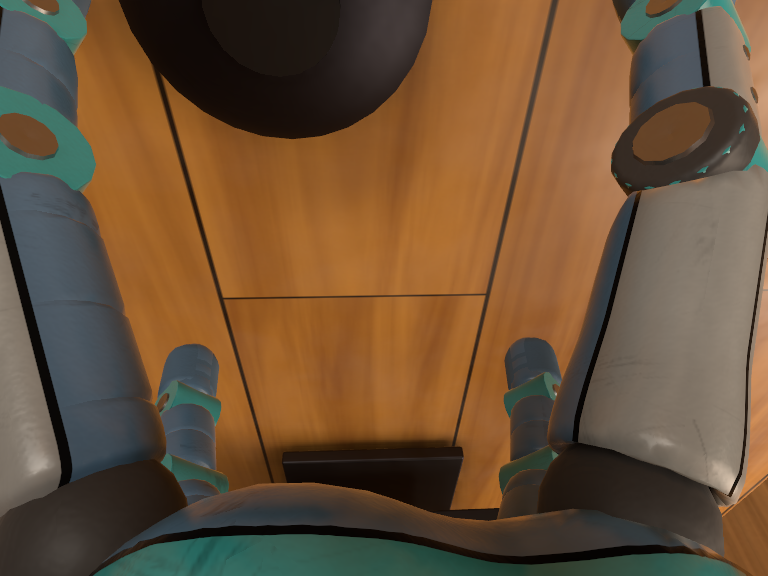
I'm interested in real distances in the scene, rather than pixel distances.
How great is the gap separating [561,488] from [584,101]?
0.19 meters

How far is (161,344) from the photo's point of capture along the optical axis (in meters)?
0.29

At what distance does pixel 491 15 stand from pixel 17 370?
0.596 feet

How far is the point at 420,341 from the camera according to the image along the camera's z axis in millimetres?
300

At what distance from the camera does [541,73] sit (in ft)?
0.64

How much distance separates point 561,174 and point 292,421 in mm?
236

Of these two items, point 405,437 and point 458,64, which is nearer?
point 458,64

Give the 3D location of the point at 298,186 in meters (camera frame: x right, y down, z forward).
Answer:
(-0.037, -0.044, 0.223)

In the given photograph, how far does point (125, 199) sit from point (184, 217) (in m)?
0.03

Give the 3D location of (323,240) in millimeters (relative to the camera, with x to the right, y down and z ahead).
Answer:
(-29, -22, 244)

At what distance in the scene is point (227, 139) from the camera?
20.7 centimetres

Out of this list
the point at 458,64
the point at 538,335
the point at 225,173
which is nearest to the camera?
the point at 458,64

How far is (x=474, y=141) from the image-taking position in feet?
0.69

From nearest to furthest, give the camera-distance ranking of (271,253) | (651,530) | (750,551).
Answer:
(651,530), (271,253), (750,551)

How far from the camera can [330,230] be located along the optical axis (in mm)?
241

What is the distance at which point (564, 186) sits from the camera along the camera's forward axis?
229 millimetres

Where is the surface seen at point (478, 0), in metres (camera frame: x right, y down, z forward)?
(0.032, -0.097, 0.175)

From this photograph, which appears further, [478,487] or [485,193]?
[478,487]

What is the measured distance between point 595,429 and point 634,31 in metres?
0.06

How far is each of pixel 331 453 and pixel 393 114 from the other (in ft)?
0.83

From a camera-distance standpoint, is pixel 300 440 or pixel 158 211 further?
pixel 300 440

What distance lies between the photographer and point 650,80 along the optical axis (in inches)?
2.68

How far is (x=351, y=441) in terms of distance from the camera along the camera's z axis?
0.38m
